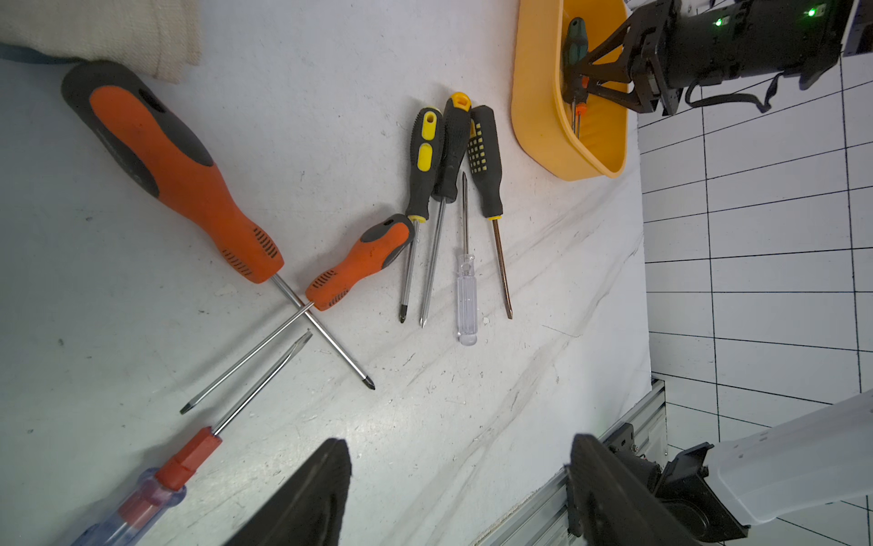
Input: lateral delta fingertips to the large orange screwdriver
Options: right 11.8 centimeters | left 11.8 centimeters
Output: left 11.8 centimeters
Input: Suppose you drive the end effector forward by 2.9 centimeters. Would you still come up short of the large orange screwdriver?
Options: Yes | No
Output: Yes
Input: In the gripper frame, how far must I translate up or down so I'm aligned with the large orange screwdriver?
Options: up 6.4 centimeters | down 6.4 centimeters
Output: up 6.4 centimeters
